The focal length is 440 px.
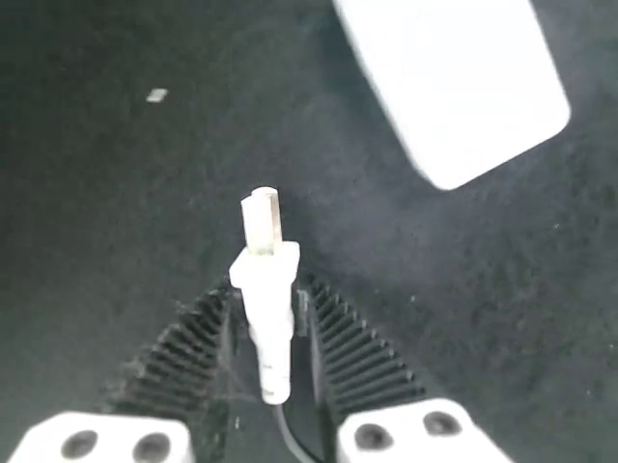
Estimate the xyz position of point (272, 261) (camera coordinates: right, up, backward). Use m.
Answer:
(-0.008, -0.009, -0.108)

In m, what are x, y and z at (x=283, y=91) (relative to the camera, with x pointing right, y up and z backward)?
(-0.005, 0.032, -0.104)

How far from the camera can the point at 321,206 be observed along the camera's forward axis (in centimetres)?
11.4

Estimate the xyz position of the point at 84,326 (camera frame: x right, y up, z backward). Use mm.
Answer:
(-62, -29, -125)

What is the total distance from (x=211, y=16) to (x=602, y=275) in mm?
124

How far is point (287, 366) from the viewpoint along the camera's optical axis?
0.116 metres

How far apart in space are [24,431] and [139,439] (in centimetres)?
9.5

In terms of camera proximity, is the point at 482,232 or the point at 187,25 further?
the point at 482,232

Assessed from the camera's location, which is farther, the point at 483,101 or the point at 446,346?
the point at 446,346

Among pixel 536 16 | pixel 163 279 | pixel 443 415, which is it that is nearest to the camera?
pixel 443 415

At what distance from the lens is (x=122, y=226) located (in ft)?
0.375

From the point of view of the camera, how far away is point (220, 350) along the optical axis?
96mm

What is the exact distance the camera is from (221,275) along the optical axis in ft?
0.394

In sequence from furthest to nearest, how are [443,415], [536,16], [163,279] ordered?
[163,279], [536,16], [443,415]

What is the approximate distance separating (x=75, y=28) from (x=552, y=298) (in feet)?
0.462

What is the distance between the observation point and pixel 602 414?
5.63 inches

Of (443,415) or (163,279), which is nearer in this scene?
(443,415)

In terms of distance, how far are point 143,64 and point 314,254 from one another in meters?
0.062

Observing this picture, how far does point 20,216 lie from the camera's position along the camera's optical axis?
11.3cm

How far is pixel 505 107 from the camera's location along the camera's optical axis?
0.291ft

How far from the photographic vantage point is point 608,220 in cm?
11.8

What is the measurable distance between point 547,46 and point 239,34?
0.233ft
